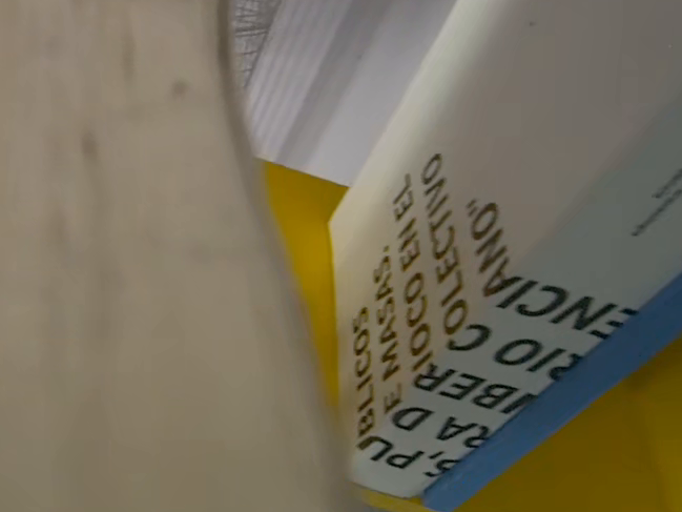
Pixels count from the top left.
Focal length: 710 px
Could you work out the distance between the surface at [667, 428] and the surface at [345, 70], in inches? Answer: 13.5
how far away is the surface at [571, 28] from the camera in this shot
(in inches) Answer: 10.7
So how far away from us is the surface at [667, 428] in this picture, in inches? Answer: 17.2
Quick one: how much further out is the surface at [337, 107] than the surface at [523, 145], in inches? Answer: 15.1
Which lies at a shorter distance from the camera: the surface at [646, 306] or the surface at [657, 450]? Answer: surface at [646, 306]
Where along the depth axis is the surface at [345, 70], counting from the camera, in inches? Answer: 25.1
